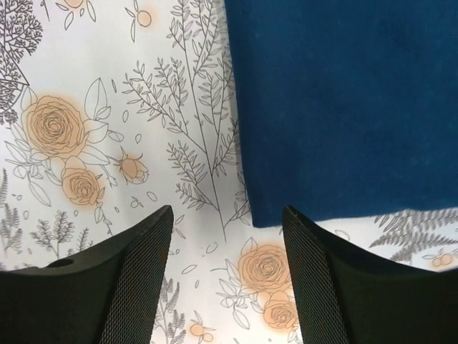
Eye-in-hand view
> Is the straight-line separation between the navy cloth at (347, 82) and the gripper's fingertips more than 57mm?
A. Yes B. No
A
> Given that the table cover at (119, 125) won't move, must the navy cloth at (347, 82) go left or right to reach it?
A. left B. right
A
